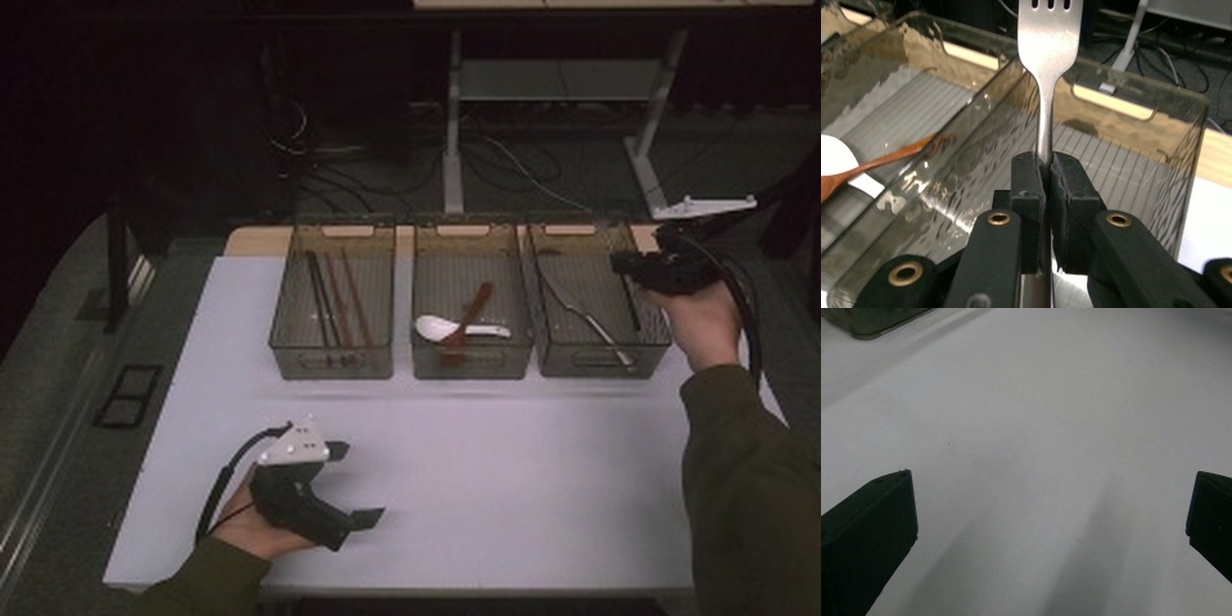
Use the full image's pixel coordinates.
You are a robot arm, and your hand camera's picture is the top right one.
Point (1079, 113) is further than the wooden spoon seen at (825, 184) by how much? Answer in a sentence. Along the depth axis, point (1079, 113) lies beyond the wooden spoon seen at (825, 184) by 6.7 cm.
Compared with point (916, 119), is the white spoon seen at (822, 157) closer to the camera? Yes.
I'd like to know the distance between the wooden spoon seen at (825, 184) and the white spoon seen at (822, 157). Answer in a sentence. A string stretched from the wooden spoon seen at (825, 184) to the white spoon seen at (822, 157) would measure 3.6 cm.
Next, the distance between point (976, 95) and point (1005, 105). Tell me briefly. Straight-line distance, point (976, 95) to point (1005, 105): 4.3 cm.
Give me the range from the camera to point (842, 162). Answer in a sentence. In this image, the depth of point (842, 162) is roughly 26.2 cm.
